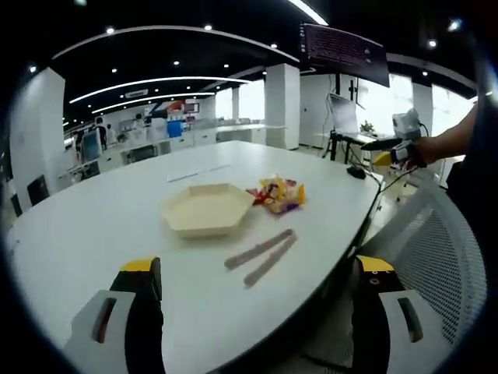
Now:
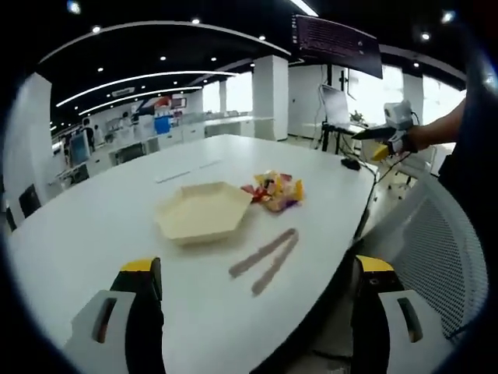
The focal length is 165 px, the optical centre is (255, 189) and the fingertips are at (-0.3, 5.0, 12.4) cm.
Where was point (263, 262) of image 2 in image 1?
[260, 257]
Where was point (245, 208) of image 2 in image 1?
[246, 208]
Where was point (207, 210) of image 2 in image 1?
[211, 208]
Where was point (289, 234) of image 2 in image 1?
[286, 235]
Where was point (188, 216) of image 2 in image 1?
[194, 213]
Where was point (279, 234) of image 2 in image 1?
[278, 234]
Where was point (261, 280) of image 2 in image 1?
[254, 273]
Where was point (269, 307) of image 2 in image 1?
[261, 299]
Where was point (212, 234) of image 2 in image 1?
[214, 229]
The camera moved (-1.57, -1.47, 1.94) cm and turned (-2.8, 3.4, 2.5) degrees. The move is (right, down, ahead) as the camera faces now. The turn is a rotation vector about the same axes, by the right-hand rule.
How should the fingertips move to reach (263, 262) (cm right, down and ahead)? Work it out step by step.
Same point in image 1: (260, 257)
Lens distortion: small
Corrected for the turn = (260, 257) rotated by (2.8, -3.4, -2.5) degrees = (253, 248)
Parallax in y = 248 - 262 = -14 px
Pixels from centre = 248 - 189 = 59 px
Depth = (focal length · move down - pixels from centre · move ahead) / parallax = (165 · (-1.47) - 59 · 1.94) / (-14) = (-242.55 - 114.46) / (-14) = -357.01 / (-14) = 25.5 cm
Right of the camera ≈ 1.2 cm
Down from the camera ≈ 12.1 cm
Offset = (right, down, depth) - fingertips = (1.2, 12.1, 25.5) - (-0.3, 5.0, 12.4) = (1.5, 7.1, 13.1) cm
Would the fingertips close on that exact spot? no
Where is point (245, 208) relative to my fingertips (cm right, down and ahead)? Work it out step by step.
Same point in image 1: (246, 208)
Lens distortion: small
Corrected for the turn = (246, 208) rotated by (2.8, -3.4, -2.5) degrees = (237, 201)
Parallax in x = 237 - 245 = -8 px, too small to triangulate
Depth ≈ 34.9 cm
Right of the camera = (x - centre x) · depth / focal length = (245 - 255) · 34.9 / 165 = -2.1 cm
Down from the camera = (y - centre y) · depth / focal length = (208 - 189) · 34.9 / 165 = 4.0 cm
Offset = (right, down, depth) - fingertips = (-2.1, 4.0, 34.9) - (-0.3, 5.0, 12.4) = (-1.8, -1.0, 22.5) cm
Would the fingertips close on that exact spot? no
